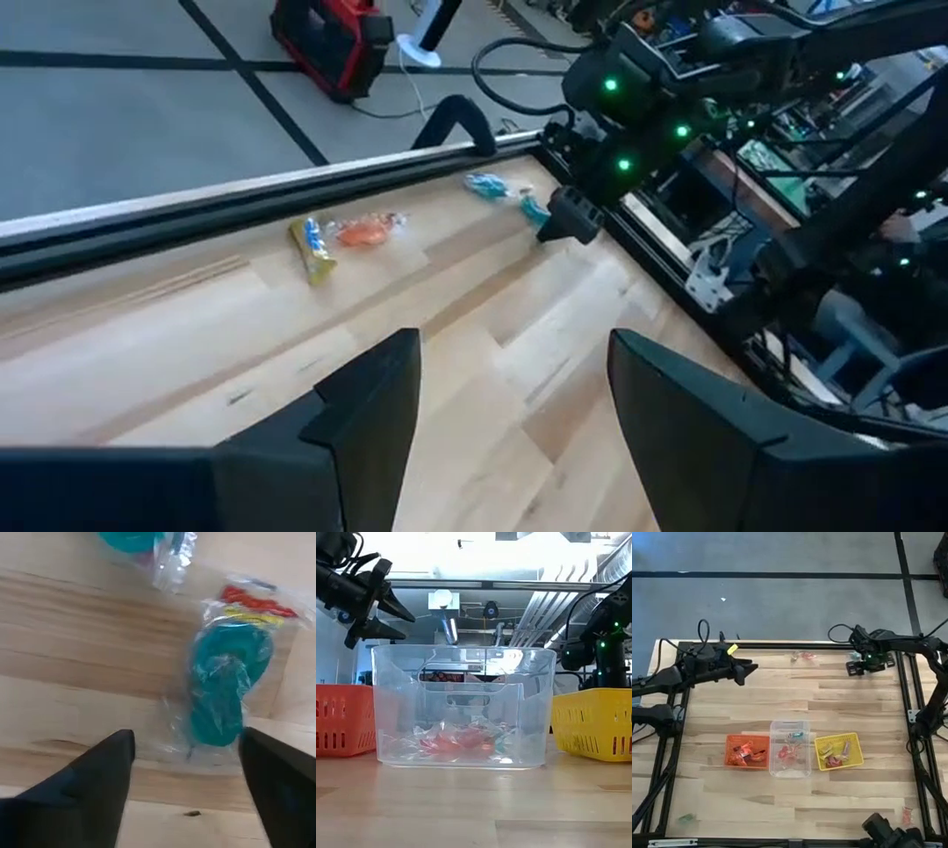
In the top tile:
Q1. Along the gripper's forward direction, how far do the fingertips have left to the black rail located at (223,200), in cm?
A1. 23cm.

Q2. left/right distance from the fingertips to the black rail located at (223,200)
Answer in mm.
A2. 187mm to the left.

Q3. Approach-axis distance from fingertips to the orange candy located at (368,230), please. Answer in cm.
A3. 29cm.

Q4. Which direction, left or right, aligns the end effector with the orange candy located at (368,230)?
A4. Left.

